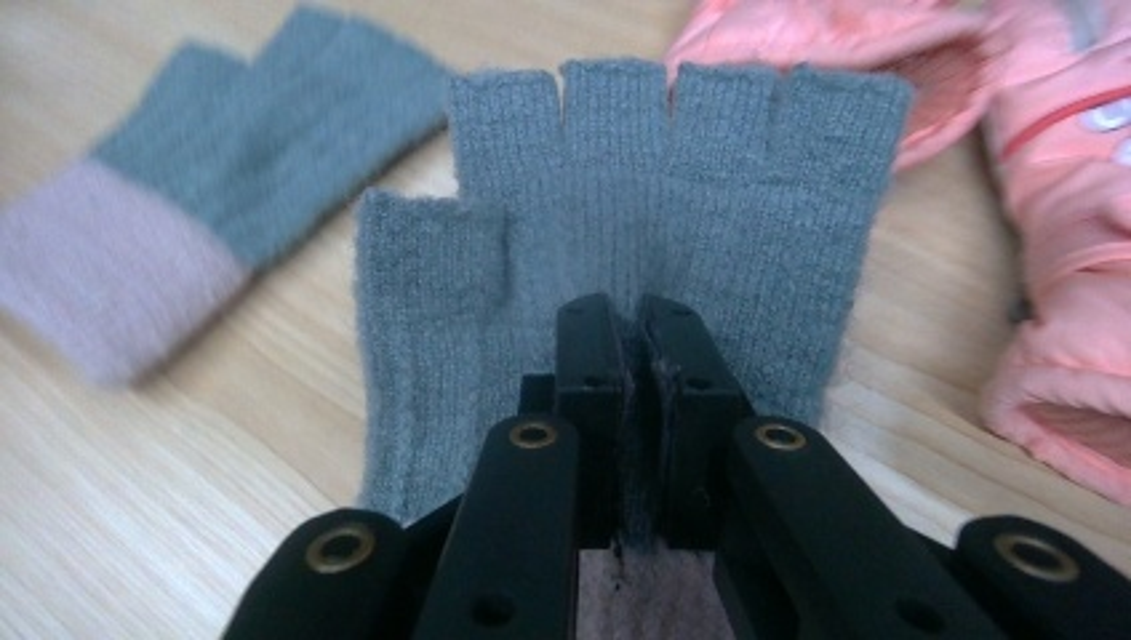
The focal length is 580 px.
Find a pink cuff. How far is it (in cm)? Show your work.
Position in the image: (118, 273)
Edges: (49, 342), (161, 200)
Span in the image = √((161 − 49)² + (342 − 200)²) = 181 px
Real span ≈ 5.3 cm
Distance from the camera = focal length × real span ÷ span in the image = 580 × 5.3 ÷ 181 = 17.0 cm
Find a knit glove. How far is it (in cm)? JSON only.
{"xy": [140, 238], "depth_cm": 18.3}
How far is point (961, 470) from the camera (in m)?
0.158
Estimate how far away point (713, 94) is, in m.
0.112
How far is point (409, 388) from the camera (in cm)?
12.8
